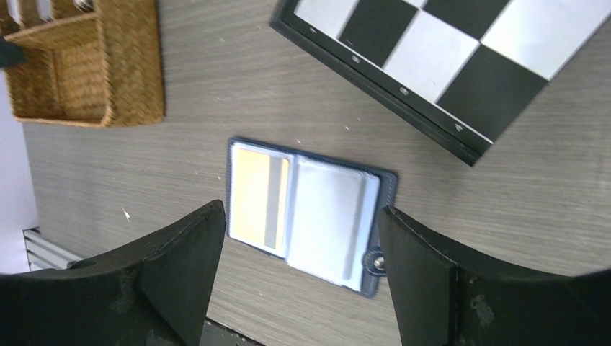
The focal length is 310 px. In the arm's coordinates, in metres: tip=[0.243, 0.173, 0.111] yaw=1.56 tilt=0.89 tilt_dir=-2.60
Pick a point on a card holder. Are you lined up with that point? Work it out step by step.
Card holder: at (306, 197)
Going straight down, the gripper lands at: (371, 182)
Offset right in the picture ≈ -0.054 m
Offset up in the picture ≈ -0.018 m
Picture right, in the arm's axes = (cos(yaw), sin(yaw)) = (cos(1.56), sin(1.56)) = (0.011, 1.000)
Picture up, in the arm's axes = (-sin(yaw), cos(yaw)) = (-1.000, 0.011)
Move = offset right · picture right + offset up · picture up = -0.054 · (0.011, 1.000) + (-0.018) · (-1.000, 0.011) = (0.017, -0.054) m
New position = tip + move = (0.243, 0.173) + (0.017, -0.054) = (0.260, 0.119) m
Length of the move = √(0.017² + (-0.054)²) = 0.057 m
Lined up (within 0.02 m)? 0.057 ≥ 0.02, so no
